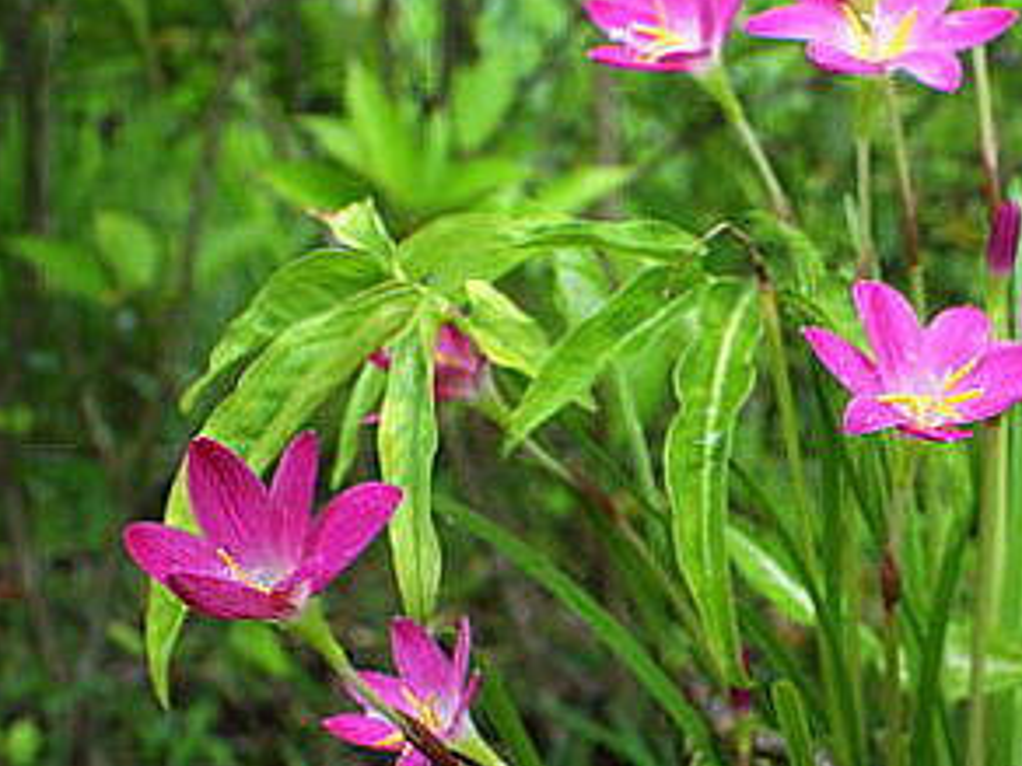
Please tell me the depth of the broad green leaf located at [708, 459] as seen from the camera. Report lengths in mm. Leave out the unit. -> 539
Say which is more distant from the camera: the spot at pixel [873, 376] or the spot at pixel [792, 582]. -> spot at pixel [792, 582]
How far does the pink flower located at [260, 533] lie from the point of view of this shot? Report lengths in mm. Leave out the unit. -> 542
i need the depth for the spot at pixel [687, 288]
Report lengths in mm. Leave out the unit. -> 558
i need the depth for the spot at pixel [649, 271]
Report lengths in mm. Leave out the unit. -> 554
